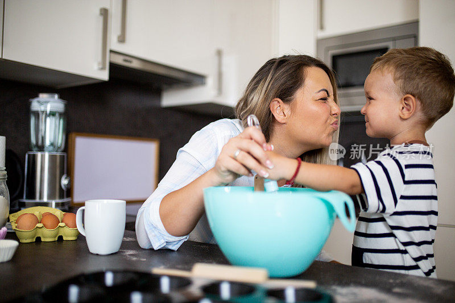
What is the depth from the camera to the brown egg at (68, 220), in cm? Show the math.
Opposite edges: (70, 212), (70, 228)
Real span across the line of sight ≈ 3.7 cm
Apparent span = 228 − 212 = 16 px
Focal length ≈ 370 px
Distance = focal length × real span / apparent span = 370 × 3.7 / 16 = 85.6 cm
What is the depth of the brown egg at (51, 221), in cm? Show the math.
Opposite edges: (40, 221), (59, 221)
Real span across the line of sight ≈ 4.6 cm
Apparent span = 59 − 40 = 19 px
Distance = focal length × real span / apparent span = 370 × 4.6 / 19 = 89.6 cm
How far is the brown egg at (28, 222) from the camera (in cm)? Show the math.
Opposite edges: (15, 221), (38, 221)
Real span across the line of sight ≈ 5.2 cm
Apparent span = 38 − 15 = 23 px
Distance = focal length × real span / apparent span = 370 × 5.2 / 23 = 83.7 cm
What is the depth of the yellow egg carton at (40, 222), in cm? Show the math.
Opposite edges: (10, 224), (75, 220)
Real span across the line of sight ≈ 15.1 cm
Apparent span = √((75 − 10)² + (224 − 220)²) = 65 px
Distance = focal length × real span / apparent span = 370 × 15.1 / 65 = 86.0 cm
